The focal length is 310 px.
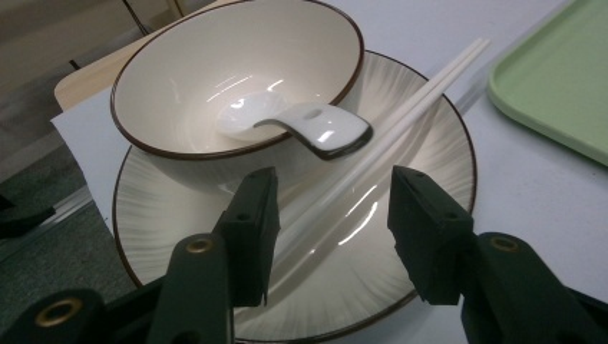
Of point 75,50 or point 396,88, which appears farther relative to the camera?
point 75,50

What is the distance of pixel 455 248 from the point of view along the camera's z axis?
0.229 feet

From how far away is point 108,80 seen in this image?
0.318 metres

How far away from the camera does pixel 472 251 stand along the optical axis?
0.068 m

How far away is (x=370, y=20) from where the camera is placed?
0.901ft

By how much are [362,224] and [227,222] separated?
3.96 inches

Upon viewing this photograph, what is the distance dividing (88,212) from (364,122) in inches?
47.90

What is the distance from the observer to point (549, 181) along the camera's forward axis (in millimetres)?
166

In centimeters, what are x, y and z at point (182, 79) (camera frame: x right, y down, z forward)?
(-6.6, -5.0, 16.8)

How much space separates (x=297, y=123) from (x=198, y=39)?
110 millimetres

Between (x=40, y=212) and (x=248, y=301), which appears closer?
(x=248, y=301)

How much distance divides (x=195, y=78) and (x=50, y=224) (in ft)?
3.853

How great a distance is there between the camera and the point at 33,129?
4.321 ft

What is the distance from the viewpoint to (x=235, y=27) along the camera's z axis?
17.4cm

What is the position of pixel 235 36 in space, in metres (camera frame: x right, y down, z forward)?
(-0.039, -0.077, 0.175)

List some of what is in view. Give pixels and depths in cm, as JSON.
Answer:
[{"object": "white spoon", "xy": [316, 129], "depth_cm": 8.9}, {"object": "chopsticks", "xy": [423, 89], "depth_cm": 17.3}, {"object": "plate", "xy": [430, 151], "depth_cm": 16.7}, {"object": "bowl", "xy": [179, 70], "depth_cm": 16.6}]

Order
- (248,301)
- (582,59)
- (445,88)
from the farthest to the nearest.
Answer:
(582,59), (445,88), (248,301)

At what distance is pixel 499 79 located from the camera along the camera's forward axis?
207 millimetres
